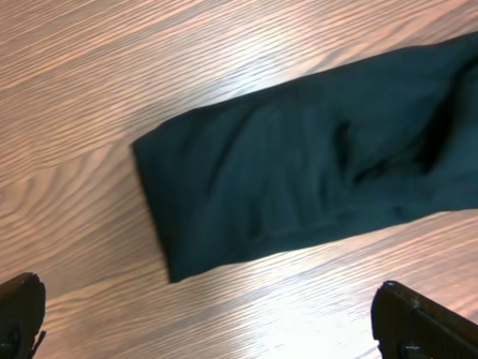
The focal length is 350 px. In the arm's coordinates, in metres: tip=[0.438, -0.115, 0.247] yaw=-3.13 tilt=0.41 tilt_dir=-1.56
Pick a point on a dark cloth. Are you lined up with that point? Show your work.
Dark cloth: at (404, 136)
Where the gripper would land: (209, 193)
Gap right in the image ≈ 0.191 m
Gap up in the image ≈ 0.059 m
Image right, in the arm's axes = (cos(yaw), sin(yaw)) = (cos(-3.13), sin(-3.13)) = (-1.000, -0.012)
Image up, in the arm's axes = (-sin(yaw), cos(yaw)) = (0.012, -1.000)
Move = gap right × image right + gap up × image up = 0.191 × (-1.000, -0.012) + 0.059 × (0.012, -1.000) = (-0.190, -0.061) m
New position = tip + move = (0.438, -0.115) + (-0.190, -0.061) = (0.248, -0.176) m
Length of the move = √((-0.190)² + (-0.061)²) = 0.200 m
Lined up (within 0.02 m)? 0.200 ≥ 0.02, so no
